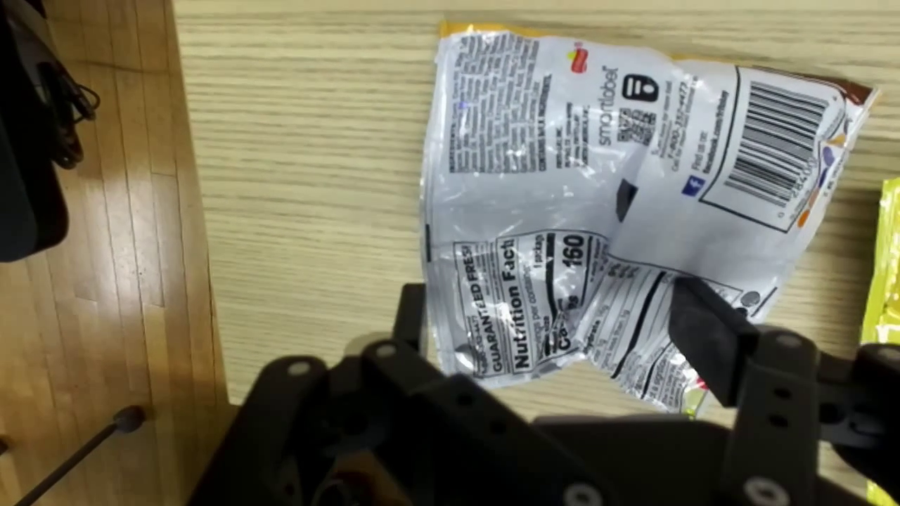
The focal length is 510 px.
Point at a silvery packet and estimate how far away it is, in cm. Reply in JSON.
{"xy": [534, 201], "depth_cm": 15.9}
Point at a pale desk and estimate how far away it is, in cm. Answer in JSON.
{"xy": [302, 176], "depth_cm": 19.7}
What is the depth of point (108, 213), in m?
1.149
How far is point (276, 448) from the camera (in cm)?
8.6
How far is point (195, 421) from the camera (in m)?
1.307
